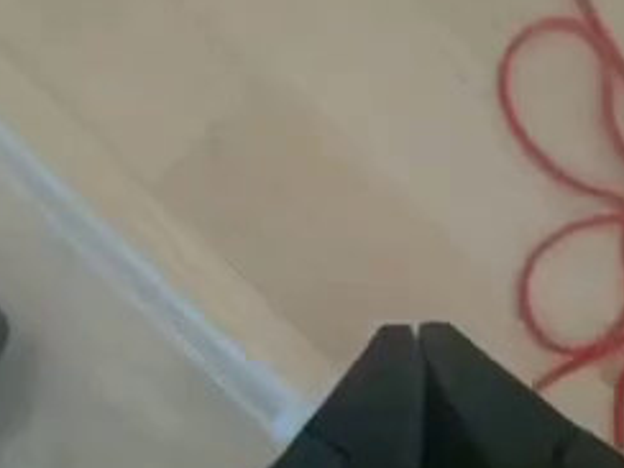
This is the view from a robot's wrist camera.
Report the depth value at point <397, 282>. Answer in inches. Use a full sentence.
The camera is separated from point <397, 282> by 8.7 inches.

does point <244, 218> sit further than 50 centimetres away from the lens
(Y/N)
N.

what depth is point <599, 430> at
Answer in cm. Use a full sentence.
Point <599, 430> sits 21.6 centimetres from the camera.

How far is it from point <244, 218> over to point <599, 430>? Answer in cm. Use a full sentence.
In the real scene, point <244, 218> and point <599, 430> are separated by 10.9 centimetres, point to point.

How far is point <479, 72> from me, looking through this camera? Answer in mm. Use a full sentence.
Point <479, 72> lies at roughly 232 millimetres from the camera.

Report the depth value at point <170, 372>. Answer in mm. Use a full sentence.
Relative to the camera, point <170, 372> sits at a depth of 211 millimetres.

